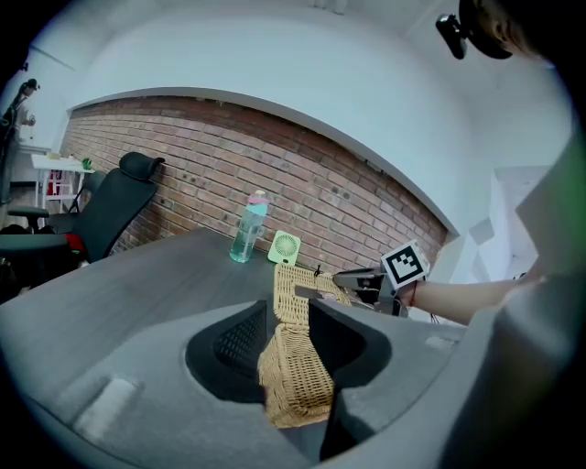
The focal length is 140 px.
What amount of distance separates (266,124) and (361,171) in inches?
22.72

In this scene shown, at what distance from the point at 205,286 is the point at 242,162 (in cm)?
60.4

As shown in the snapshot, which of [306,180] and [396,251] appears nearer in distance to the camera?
[396,251]

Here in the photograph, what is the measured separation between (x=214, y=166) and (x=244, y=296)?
66.2cm

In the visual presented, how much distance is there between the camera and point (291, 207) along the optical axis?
70.4 cm

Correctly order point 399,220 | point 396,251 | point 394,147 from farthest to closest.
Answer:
point 399,220 → point 394,147 → point 396,251

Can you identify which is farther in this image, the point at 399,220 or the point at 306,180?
the point at 399,220

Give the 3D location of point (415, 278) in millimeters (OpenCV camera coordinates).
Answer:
(212, 78, 183)

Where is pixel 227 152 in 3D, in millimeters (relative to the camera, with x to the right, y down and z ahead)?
(-335, -421, 630)

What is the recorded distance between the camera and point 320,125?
0.55 m

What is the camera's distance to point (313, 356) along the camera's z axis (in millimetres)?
217

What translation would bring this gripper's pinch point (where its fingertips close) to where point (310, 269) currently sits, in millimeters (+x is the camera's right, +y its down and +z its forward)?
(102, 157, 648)

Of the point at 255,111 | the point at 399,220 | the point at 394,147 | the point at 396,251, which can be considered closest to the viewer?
the point at 396,251

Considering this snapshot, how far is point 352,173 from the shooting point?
0.69 metres

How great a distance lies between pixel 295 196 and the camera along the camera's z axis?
2.282ft

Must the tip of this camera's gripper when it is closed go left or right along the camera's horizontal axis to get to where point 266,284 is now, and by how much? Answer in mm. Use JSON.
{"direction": "left", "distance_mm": 89}

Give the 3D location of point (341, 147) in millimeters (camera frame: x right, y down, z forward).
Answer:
(277, -463, 662)

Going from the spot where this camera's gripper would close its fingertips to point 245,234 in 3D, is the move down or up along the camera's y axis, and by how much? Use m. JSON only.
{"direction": "up", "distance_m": 0.047}

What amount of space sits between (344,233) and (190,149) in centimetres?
99.2

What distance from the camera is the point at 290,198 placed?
695 mm

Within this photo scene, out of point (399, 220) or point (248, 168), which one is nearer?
point (248, 168)

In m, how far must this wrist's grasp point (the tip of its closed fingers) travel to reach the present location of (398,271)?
0.20

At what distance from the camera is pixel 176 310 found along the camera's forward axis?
19.9cm

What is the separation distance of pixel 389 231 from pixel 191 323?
3.225 ft

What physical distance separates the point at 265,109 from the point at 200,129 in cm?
38.9

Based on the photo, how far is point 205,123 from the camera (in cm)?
58.4

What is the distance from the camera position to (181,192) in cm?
64.1
